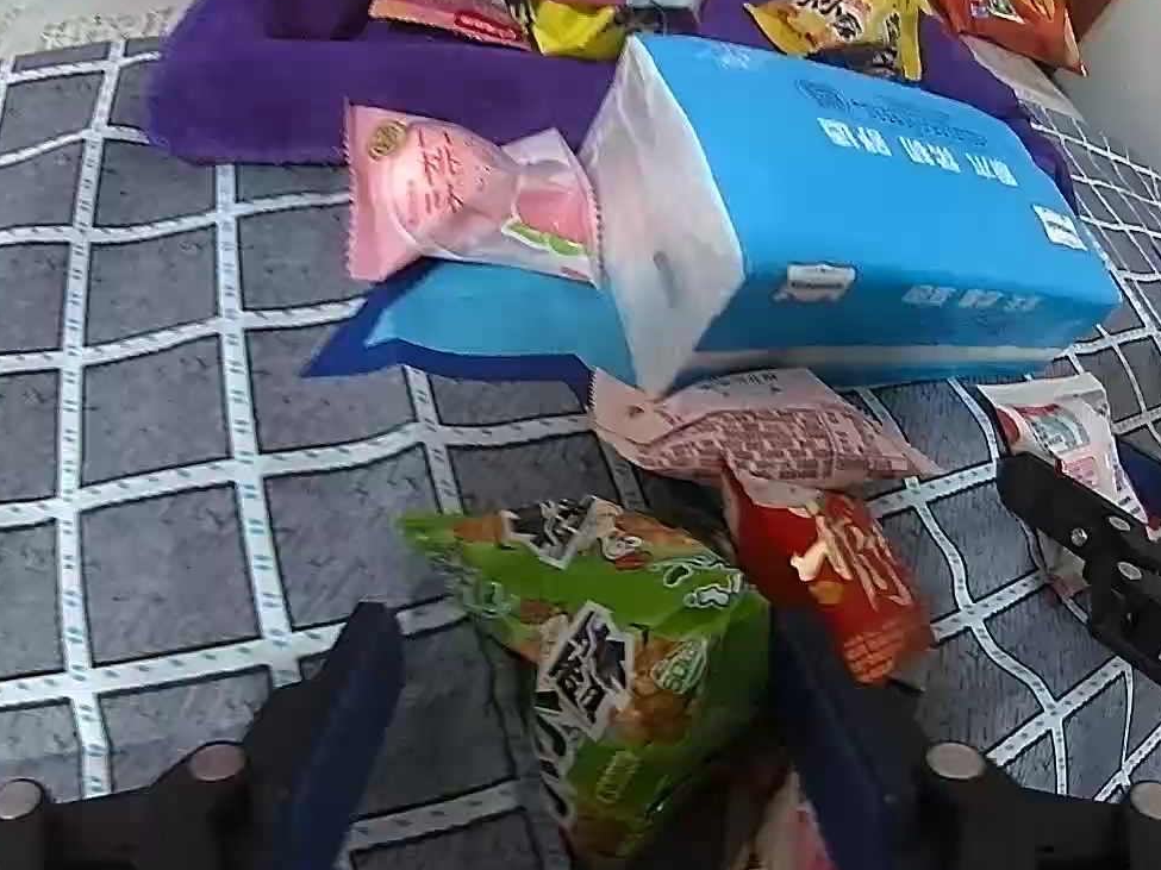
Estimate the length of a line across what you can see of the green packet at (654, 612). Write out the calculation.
True size: about 3.5 cm
Opposite edges: (535, 677), (737, 568)
Apparent size = sqrt((737 - 535)^2 + (677 - 568)^2) = 230 px
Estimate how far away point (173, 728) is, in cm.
11.3
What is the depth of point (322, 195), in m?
0.185
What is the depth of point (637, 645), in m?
0.098
